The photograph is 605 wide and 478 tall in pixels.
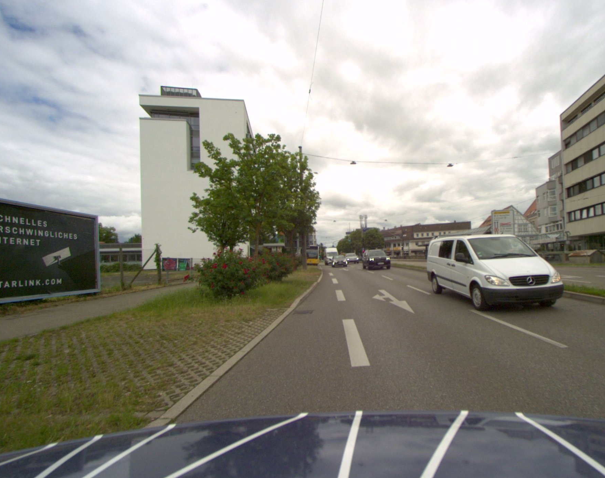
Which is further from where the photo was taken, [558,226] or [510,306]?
[558,226]

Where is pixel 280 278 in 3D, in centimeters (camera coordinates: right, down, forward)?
(-91, 197, 1581)

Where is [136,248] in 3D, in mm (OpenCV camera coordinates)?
(-28223, 1908, 61687)

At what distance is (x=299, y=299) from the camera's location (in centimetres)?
1068

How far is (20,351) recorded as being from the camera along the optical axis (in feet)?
21.7

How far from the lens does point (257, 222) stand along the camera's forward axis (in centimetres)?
1316

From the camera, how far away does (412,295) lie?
10759mm

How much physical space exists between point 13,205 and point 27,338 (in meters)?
4.81

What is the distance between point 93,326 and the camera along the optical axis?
27.4 ft

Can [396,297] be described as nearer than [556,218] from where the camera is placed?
Yes

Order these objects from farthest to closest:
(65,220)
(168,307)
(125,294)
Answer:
(125,294)
(65,220)
(168,307)

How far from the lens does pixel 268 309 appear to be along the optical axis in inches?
365

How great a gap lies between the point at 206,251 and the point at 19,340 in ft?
130

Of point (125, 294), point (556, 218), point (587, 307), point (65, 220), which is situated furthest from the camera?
point (556, 218)

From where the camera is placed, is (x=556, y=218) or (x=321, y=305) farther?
(x=556, y=218)

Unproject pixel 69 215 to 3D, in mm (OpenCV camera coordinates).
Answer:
(-7542, -723, 12144)

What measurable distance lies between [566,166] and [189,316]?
5731 cm

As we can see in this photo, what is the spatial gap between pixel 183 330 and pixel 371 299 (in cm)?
600

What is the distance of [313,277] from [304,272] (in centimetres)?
368

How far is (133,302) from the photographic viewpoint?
12.3 meters

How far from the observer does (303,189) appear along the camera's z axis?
2475 cm

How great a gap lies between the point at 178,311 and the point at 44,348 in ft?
9.89

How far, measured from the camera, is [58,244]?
11703 mm
